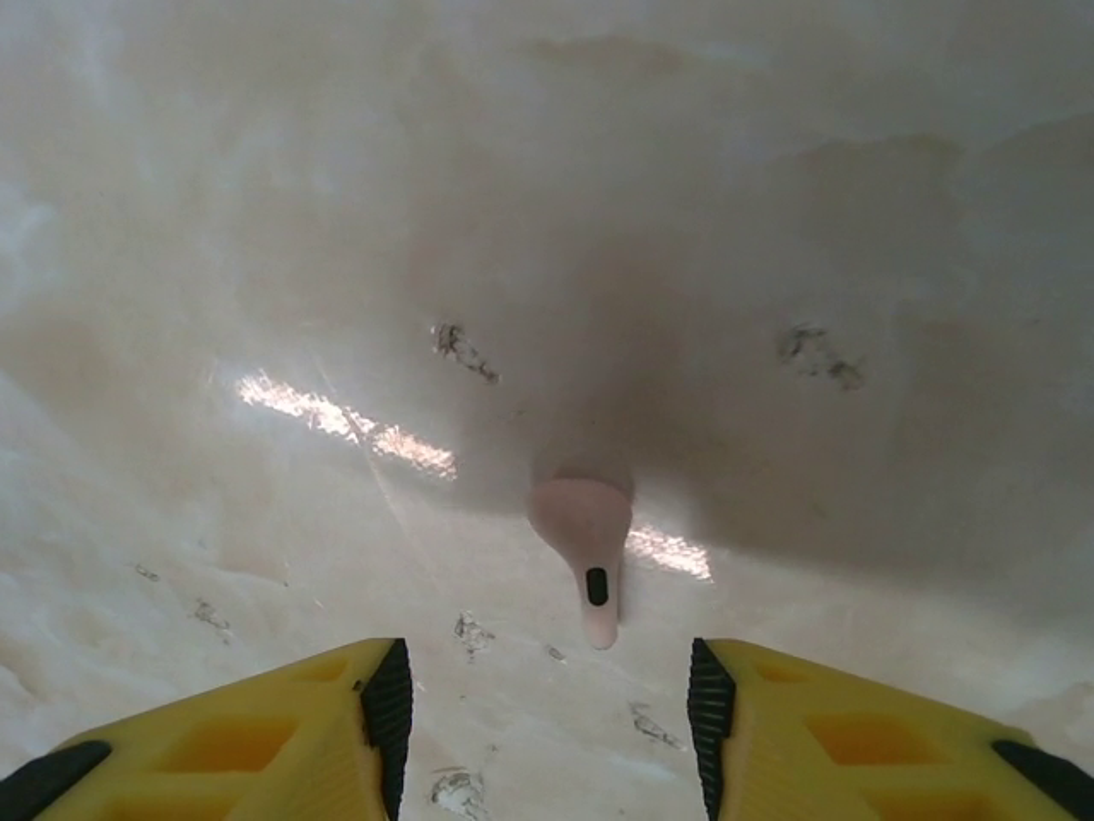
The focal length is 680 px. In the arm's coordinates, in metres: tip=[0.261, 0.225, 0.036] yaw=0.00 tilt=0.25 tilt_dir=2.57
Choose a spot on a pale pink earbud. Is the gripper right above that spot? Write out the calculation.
Pale pink earbud: at (583, 543)
Going straight down, the gripper lands at: (576, 591)
Error right in the image ≈ 0.002 m
Error up in the image ≈ 0.012 m
Image right, in the arm's axes = (cos(yaw), sin(yaw)) = (cos(0.00), sin(0.00)) = (1.000, 0.000)
Image up, in the arm's axes = (-sin(yaw), cos(yaw)) = (0.000, 1.000)
Move = error right · image right + error up · image up = 0.002 · (1.000, 0.000) + 0.012 · (0.000, 1.000) = (0.002, 0.012) m
New position = tip + move = (0.261, 0.225) + (0.002, 0.012) = (0.263, 0.237) m
Length of the move = √(0.002² + 0.012²) = 0.012 m
Lined up (within 0.02 m)? 0.012 < 0.02, so yes
